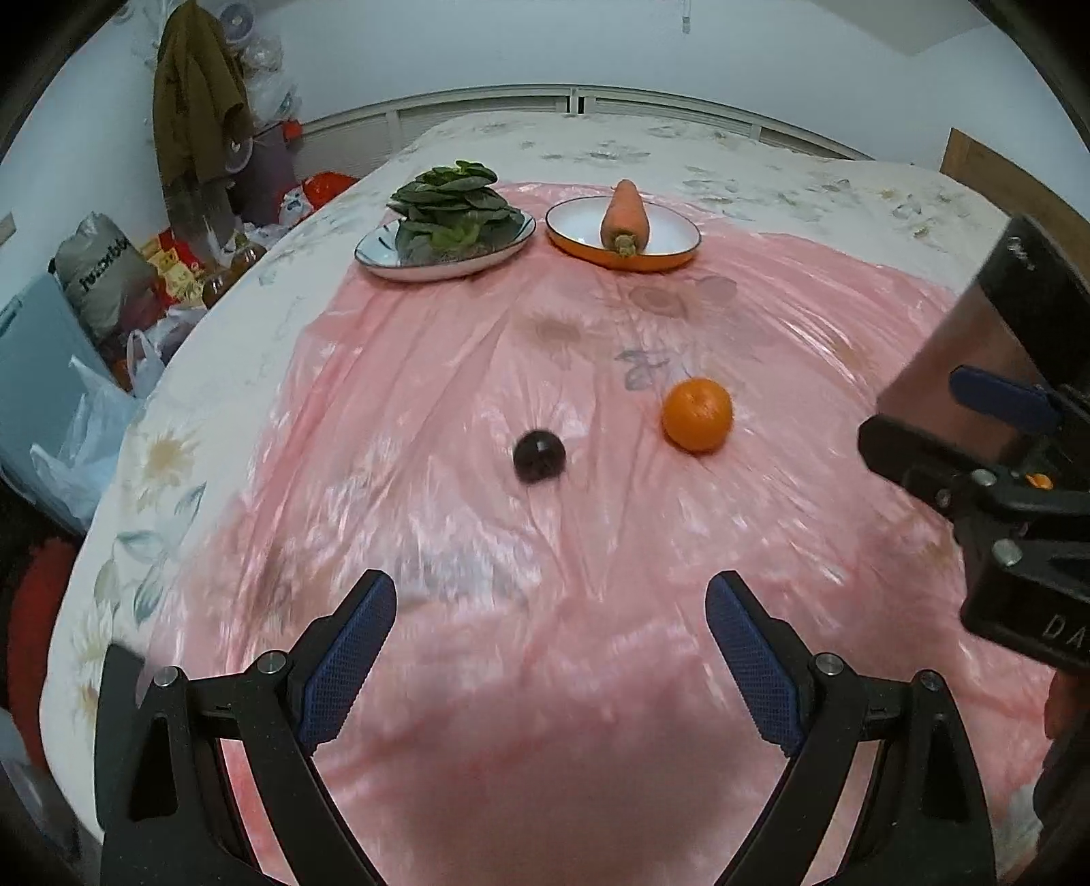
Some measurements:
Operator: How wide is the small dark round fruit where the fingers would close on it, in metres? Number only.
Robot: 0.028
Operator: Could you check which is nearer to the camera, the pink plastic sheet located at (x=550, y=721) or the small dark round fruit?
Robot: pink plastic sheet
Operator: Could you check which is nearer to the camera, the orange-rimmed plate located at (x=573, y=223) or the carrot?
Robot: carrot
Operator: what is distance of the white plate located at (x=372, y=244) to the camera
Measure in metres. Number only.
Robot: 0.390
